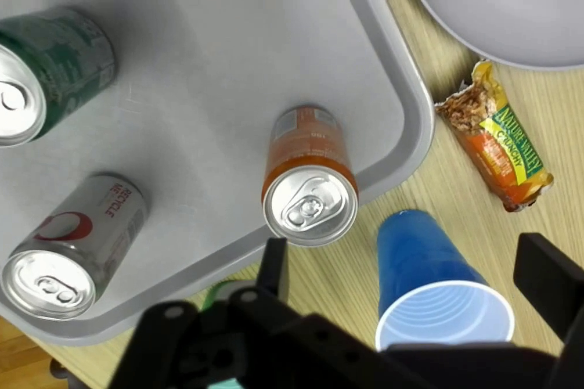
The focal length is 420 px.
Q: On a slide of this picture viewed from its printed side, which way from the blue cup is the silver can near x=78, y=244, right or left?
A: Left.
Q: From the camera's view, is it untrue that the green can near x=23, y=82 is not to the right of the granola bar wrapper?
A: No.
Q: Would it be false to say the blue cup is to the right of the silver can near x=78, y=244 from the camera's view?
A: No.
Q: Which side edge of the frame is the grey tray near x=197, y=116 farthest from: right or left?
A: Right.
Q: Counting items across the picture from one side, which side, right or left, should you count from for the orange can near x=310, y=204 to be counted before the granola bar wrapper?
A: Left.
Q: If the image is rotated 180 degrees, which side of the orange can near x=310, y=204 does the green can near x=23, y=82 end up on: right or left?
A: Right.
